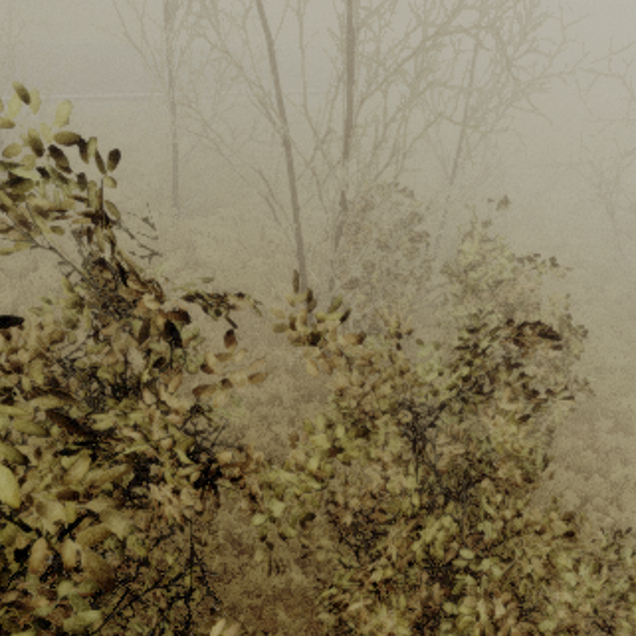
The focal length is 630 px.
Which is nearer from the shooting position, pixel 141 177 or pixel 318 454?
pixel 318 454

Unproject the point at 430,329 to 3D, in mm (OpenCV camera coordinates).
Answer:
(2234, 234, 12105)

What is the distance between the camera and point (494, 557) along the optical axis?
3687 mm

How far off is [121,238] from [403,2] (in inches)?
1255

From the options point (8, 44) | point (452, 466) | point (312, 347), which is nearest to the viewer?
point (312, 347)

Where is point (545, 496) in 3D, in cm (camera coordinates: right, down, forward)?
(344, 267, 913)

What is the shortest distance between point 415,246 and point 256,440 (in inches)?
152

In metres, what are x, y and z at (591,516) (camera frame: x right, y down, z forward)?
(4.05, 2.92, 8.90)

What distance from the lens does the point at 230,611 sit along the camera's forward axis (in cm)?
758

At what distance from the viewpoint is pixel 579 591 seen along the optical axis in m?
3.68

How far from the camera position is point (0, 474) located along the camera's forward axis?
1.59 meters

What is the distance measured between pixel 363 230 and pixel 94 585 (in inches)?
304

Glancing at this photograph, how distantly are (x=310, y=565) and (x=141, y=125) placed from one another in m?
15.8

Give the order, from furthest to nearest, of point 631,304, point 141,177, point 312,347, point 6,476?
point 141,177 → point 631,304 → point 312,347 → point 6,476

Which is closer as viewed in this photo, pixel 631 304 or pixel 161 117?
pixel 631 304

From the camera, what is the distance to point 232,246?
14.8 meters

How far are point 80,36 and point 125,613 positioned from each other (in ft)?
101

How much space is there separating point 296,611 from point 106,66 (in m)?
22.9

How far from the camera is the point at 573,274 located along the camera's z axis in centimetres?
1461

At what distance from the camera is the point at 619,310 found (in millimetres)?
13648

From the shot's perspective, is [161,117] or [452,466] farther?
[161,117]
